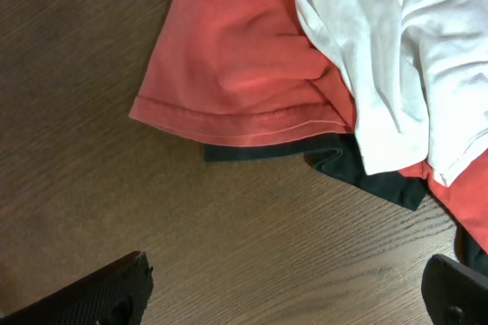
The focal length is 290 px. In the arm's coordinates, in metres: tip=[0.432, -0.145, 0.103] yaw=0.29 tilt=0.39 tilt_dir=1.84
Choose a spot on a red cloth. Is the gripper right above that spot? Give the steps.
Red cloth: at (244, 88)
Spot straight below the gripper: (285, 205)
Offset right in the image: about -0.028 m
Offset up in the image: about 0.080 m
Image right, in the arm's axes = (cos(yaw), sin(yaw)) = (cos(0.29), sin(0.29)) = (0.958, 0.286)
Image up, in the arm's axes = (-sin(yaw), cos(yaw)) = (-0.286, 0.958)
Move = offset right * image right + offset up * image up = -0.028 * (0.958, 0.286) + 0.080 * (-0.286, 0.958) = (-0.050, 0.069) m
Goal = tip + move = (0.432, -0.145) + (-0.050, 0.069) = (0.382, -0.076) m
Length of the move = sqrt((-0.050)^2 + 0.069^2) = 0.085 m
Lined up (within 0.02 m)? 0.085 >= 0.02, so no
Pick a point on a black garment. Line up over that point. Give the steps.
Black garment: at (334, 158)
Spot straight below the gripper: (285, 205)
Offset right in the image: about 0.032 m
Offset up in the image: about 0.033 m
Image right, in the arm's axes = (cos(yaw), sin(yaw)) = (cos(0.29), sin(0.29)) = (0.958, 0.286)
Image up, in the arm's axes = (-sin(yaw), cos(yaw)) = (-0.286, 0.958)
Move = offset right * image right + offset up * image up = 0.032 * (0.958, 0.286) + 0.033 * (-0.286, 0.958) = (0.021, 0.041) m
Goal = tip + move = (0.432, -0.145) + (0.021, 0.041) = (0.453, -0.104) m
Length of the move = sqrt(0.021^2 + 0.041^2) = 0.046 m
Lined up to begin with (within 0.02 m)? 0.046 >= 0.02, so no
